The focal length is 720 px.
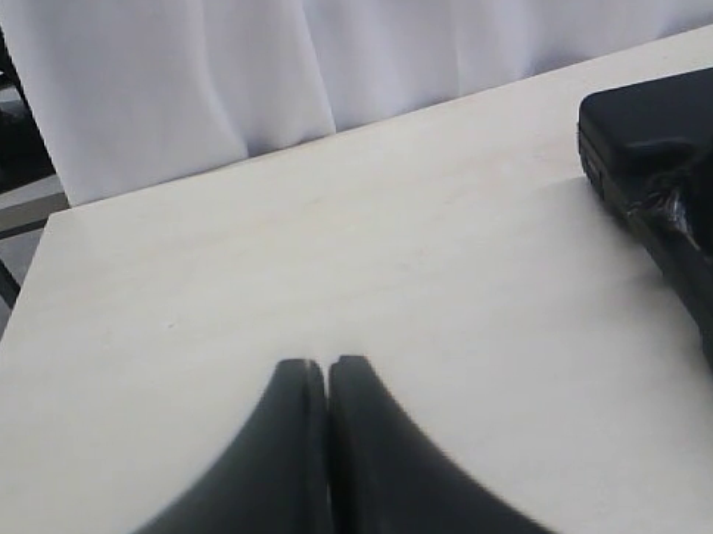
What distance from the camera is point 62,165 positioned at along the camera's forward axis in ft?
2.103

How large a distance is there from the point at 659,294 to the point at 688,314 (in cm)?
2.1

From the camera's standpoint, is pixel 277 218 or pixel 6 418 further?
pixel 277 218

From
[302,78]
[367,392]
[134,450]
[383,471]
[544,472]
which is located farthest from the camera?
[302,78]

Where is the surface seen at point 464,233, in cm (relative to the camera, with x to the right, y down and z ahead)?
(7.5, -2.4, 50.8)

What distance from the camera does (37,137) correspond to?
0.766 m

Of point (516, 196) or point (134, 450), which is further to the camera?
point (516, 196)

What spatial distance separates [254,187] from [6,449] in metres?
0.299

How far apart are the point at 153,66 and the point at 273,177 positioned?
0.452 feet

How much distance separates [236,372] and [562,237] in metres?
0.226

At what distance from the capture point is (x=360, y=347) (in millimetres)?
433

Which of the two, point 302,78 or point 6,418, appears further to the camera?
point 302,78

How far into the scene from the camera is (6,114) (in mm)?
758

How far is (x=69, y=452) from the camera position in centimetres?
41.3

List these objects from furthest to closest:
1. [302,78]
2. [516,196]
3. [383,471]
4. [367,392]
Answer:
[302,78], [516,196], [367,392], [383,471]

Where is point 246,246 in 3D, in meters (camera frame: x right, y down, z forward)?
(-0.085, -0.016, 0.557)

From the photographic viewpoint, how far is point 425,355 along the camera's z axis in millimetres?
417

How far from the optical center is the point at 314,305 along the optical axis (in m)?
0.476

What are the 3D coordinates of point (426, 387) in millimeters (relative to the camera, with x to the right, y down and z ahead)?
(38, 65, 396)

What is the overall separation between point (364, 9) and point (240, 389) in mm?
370

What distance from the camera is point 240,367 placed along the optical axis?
1.447ft

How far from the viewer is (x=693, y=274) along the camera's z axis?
0.359 meters

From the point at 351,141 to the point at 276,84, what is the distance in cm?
8.6
